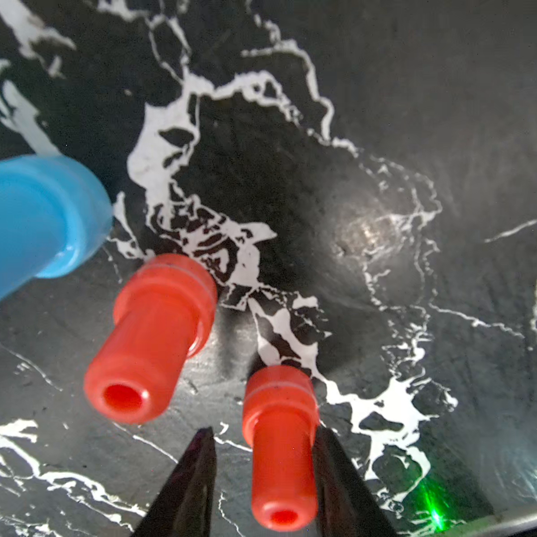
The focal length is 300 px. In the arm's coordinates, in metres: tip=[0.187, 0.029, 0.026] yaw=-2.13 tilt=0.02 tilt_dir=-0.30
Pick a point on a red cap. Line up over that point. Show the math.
Red cap: pixel (168, 299)
Going straight down, the gripper lands at: (269, 443)
Gap right in the picture ≈ -0.025 m
Gap up in the picture ≈ 0.049 m
Picture right, in the arm's axes = (cos(yaw), sin(yaw)) = (cos(-2.13), sin(-2.13)) = (-0.531, -0.848)
Picture up, in the arm's axes = (-sin(yaw), cos(yaw)) = (0.848, -0.531)
Move = gap right × picture right + gap up × picture up = -0.025 × (-0.531, -0.848) + 0.049 × (0.848, -0.531) = (0.055, -0.005) m
Target = tip + move = (0.187, 0.029) + (0.055, -0.005) = (0.242, 0.024) m
Length of the move = √(0.055² + (-0.005)²) = 0.055 m
Lined up already (within 0.02 m)? 0.055 ≥ 0.02, so no
